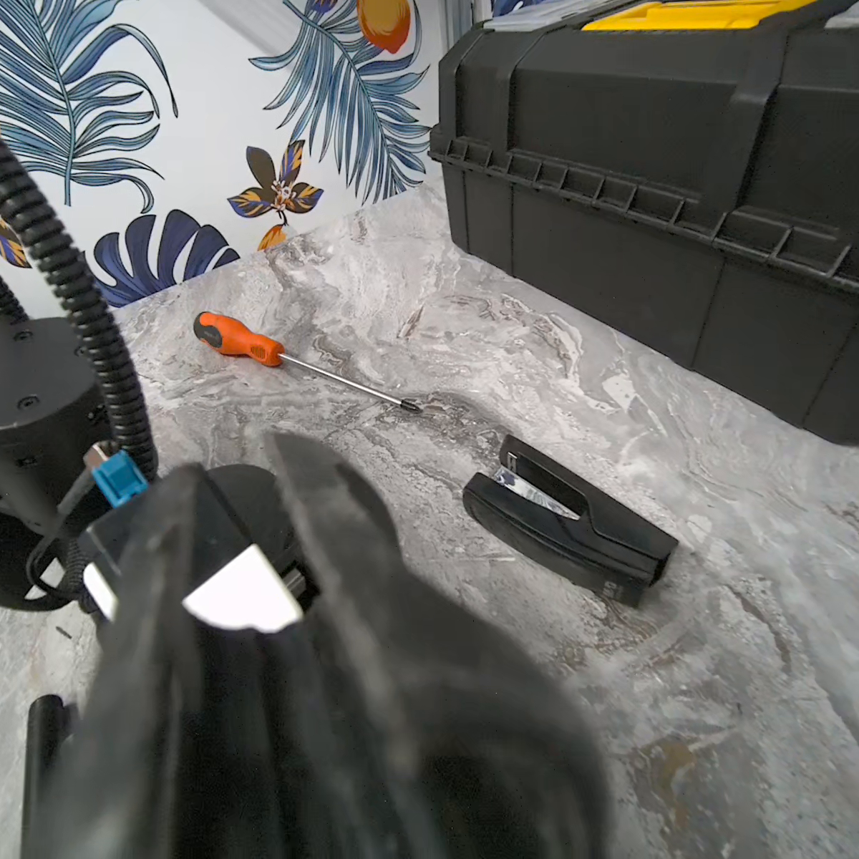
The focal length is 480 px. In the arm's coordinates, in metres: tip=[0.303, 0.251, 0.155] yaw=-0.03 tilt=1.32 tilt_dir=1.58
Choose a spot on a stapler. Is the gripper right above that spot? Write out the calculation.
Stapler: at (533, 505)
Where the gripper would land: (424, 858)
Offset right in the image ≈ 0.073 m
Offset up in the image ≈ 0.132 m
Image right, in the arm's axes = (cos(yaw), sin(yaw)) = (cos(-0.03), sin(-0.03)) = (1.000, -0.030)
Image up, in the arm's axes = (-sin(yaw), cos(yaw)) = (0.030, 1.000)
Move = offset right × image right + offset up × image up = 0.073 × (1.000, -0.030) + 0.132 × (0.030, 1.000) = (0.077, 0.130) m
New position = tip + move = (0.303, 0.251) + (0.077, 0.130) = (0.380, 0.381) m
Distance to move = √(0.077² + 0.130²) = 0.151 m
Lined up (within 0.02 m)? 0.151 ≥ 0.02, so no
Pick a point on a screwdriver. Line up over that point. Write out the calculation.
Screwdriver: at (223, 332)
Where the gripper would land: (424, 858)
Offset right in the image ≈ -0.161 m
Offset up in the image ≈ 0.362 m
Image right, in the arm's axes = (cos(yaw), sin(yaw)) = (cos(-0.03), sin(-0.03)) = (1.000, -0.030)
Image up, in the arm's axes = (-sin(yaw), cos(yaw)) = (0.030, 1.000)
Move = offset right × image right + offset up × image up = -0.161 × (1.000, -0.030) + 0.362 × (0.030, 1.000) = (-0.150, 0.367) m
New position = tip + move = (0.303, 0.251) + (-0.150, 0.367) = (0.153, 0.618) m
Distance to move = √((-0.150)² + 0.367²) = 0.396 m
Lined up to begin with (within 0.02 m)? 0.396 ≥ 0.02, so no
